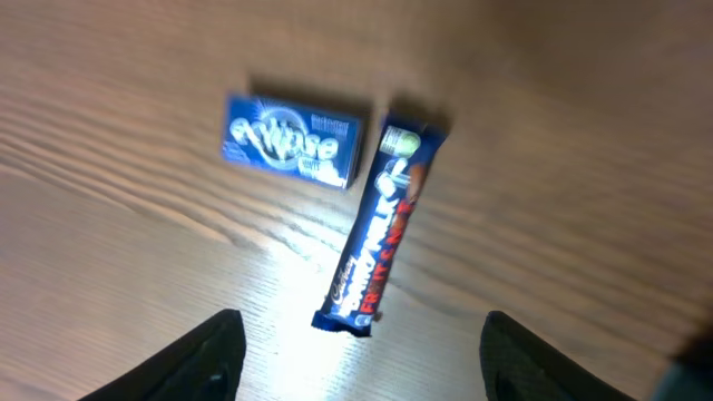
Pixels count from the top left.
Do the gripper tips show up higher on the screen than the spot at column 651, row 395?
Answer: yes
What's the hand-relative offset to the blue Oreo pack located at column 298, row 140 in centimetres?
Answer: left by 3.3 centimeters, up by 1.5 centimeters, forward by 12.0 centimeters
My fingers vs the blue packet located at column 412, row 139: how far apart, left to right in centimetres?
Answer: right by 2.9 centimeters
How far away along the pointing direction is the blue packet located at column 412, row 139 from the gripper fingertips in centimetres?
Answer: roughly 11.5 centimeters
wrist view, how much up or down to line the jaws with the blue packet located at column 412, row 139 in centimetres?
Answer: up by 1.7 centimeters
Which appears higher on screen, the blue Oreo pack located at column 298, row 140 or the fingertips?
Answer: the blue Oreo pack located at column 298, row 140
